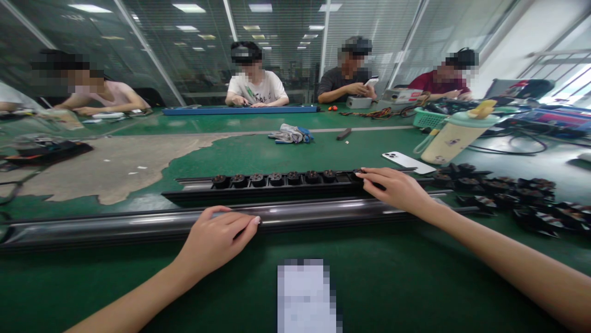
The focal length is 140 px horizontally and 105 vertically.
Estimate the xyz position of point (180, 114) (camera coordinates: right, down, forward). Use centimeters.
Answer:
(-83.1, -53.8, 101.8)

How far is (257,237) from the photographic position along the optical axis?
26.9cm

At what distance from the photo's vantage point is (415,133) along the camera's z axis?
0.71 meters

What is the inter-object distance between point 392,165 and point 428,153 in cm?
13.1

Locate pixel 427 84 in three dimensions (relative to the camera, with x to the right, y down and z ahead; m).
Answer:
(1.237, -1.099, 1.369)

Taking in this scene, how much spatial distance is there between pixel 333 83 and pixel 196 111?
116.9 cm

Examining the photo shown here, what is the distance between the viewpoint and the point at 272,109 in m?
1.05

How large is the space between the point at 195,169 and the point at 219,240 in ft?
1.22

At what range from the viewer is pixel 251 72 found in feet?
3.61

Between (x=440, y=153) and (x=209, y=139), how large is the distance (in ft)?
2.90

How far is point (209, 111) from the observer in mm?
1012

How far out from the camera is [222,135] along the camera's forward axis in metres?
0.72

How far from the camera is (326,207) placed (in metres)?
0.31

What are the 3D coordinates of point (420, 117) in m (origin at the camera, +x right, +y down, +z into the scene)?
(0.612, -0.356, 0.717)

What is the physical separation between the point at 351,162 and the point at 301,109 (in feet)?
2.66

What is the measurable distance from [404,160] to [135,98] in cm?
194.7

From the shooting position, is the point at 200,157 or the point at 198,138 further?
the point at 198,138

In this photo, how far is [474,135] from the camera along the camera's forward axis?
0.36 metres

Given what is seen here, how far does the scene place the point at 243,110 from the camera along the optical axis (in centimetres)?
103.9
